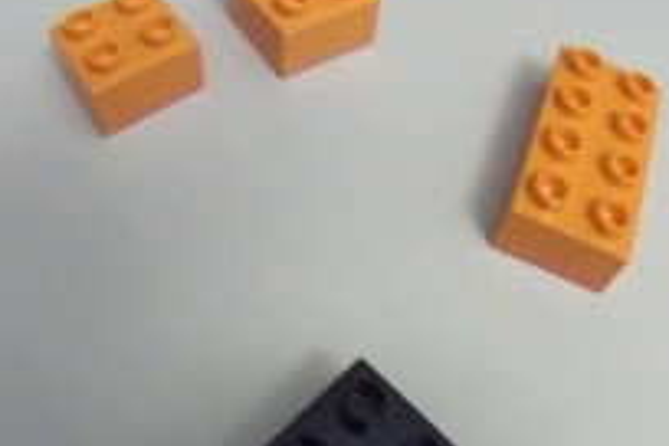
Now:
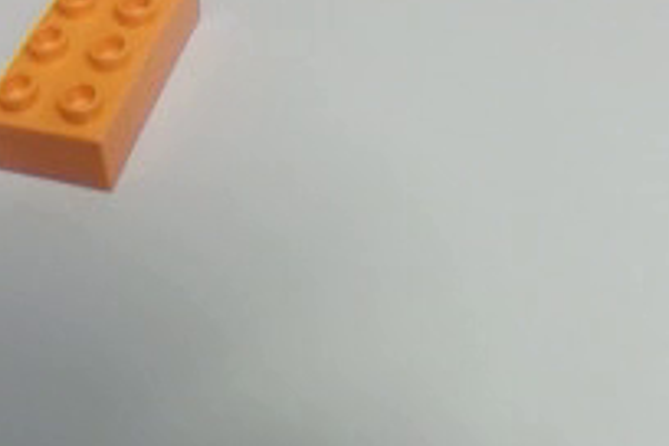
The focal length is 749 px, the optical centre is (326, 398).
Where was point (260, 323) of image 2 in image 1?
out of view
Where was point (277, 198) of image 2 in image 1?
out of view
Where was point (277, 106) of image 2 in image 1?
out of view
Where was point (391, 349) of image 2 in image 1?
out of view
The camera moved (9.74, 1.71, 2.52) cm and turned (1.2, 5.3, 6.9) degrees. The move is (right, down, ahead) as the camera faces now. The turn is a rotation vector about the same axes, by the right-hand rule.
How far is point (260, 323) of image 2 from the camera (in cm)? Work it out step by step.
Same point in image 1: out of view, so can't triangulate
Depth ≈ 15.3 cm
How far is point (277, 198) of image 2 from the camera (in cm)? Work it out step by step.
Same point in image 1: out of view, so can't triangulate
Depth ≈ 16.3 cm
